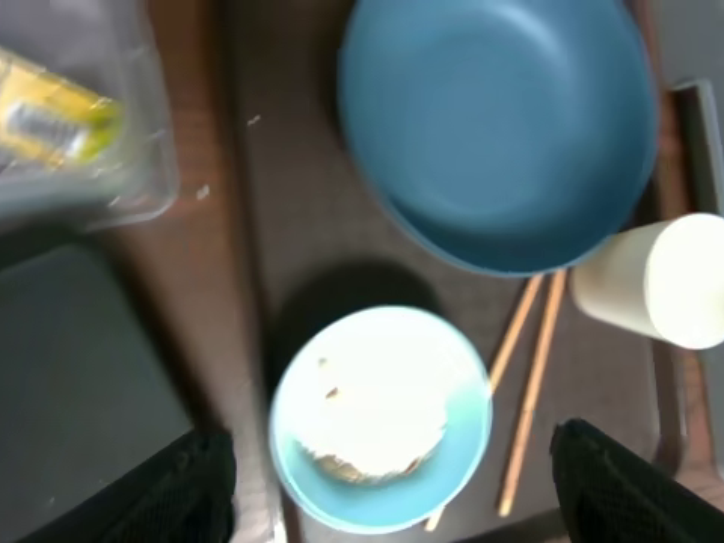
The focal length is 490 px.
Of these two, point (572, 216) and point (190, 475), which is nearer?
point (190, 475)

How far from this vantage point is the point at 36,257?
0.26 m

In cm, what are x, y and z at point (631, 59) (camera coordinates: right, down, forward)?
(17.0, -13.4, 29.7)

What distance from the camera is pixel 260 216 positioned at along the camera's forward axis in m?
0.29

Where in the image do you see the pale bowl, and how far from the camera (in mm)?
(418, 340), 283 mm

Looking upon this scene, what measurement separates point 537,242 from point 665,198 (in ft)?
0.44

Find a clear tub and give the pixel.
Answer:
[133, 168]

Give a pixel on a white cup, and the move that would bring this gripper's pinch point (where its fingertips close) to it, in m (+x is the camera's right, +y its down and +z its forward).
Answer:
[667,279], offset (0.163, -0.029, 0.163)

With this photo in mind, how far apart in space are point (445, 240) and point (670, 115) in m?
0.22

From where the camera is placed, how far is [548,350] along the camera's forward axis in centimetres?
33.3

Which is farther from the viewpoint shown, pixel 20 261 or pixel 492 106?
pixel 492 106

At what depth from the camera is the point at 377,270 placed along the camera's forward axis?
0.31 m

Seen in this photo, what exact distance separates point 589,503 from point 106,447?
0.27 metres

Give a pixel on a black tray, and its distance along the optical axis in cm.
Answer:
[27,394], 26.3 cm

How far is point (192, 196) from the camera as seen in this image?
28.4 centimetres

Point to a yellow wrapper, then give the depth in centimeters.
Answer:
[42, 121], 23.6 centimeters

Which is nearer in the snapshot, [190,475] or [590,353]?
[190,475]

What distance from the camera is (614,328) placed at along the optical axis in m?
0.35

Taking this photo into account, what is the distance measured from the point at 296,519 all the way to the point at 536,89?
0.32m

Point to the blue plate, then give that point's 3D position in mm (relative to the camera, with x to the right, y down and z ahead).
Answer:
(501,121), at (94, -101, 325)

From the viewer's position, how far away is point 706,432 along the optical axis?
0.37 meters

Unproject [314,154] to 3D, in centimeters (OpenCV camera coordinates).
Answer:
(-2.8, -7.0, 29.7)

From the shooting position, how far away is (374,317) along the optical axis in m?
0.27
